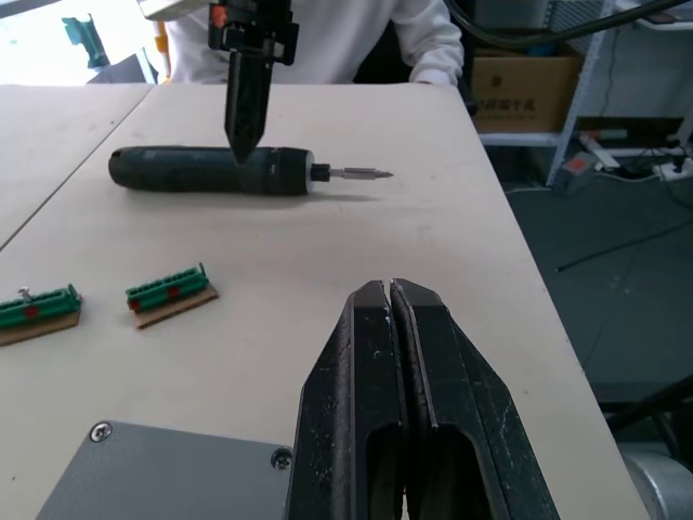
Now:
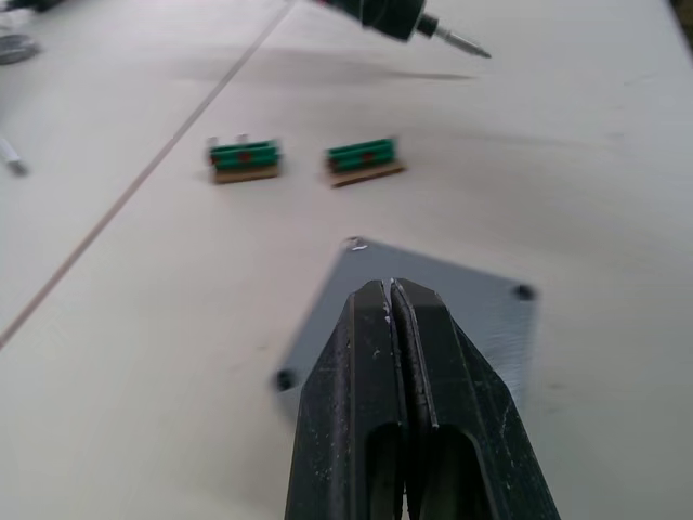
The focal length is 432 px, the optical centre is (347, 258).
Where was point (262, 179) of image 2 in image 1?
[59, 331]
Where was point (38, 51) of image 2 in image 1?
out of view
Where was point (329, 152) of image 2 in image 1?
[129, 293]
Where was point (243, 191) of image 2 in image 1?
[33, 349]
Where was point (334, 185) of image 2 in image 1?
[140, 327]
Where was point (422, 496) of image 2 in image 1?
on the gripper
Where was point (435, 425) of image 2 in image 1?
on the gripper
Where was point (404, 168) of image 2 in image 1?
[216, 295]
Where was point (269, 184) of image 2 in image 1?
[66, 336]
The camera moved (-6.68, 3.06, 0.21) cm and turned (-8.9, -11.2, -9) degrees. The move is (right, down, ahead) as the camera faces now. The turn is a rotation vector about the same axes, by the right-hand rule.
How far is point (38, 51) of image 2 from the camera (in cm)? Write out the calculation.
In image 1: out of view, so can't triangulate
Estimated depth: about 42.4 cm
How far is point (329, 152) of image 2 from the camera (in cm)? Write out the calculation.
In image 1: (129, 293)
Lens distortion: small
Without the rotation = (129, 293) rotated by (8.9, 11.2, 9) degrees = (228, 200)
Shift in x = 228 - 329 = -101 px
Pixels from centre = 228 - 347 = -119 px
Depth = (focal length * move right - pixels from centre * move ahead) / shift = (432 * (-6.68) - (-119) * 0.21) / (-101) = (-2885.76 - (-24.99)) / (-101) = -2860.77 / (-101) = 28.3 cm
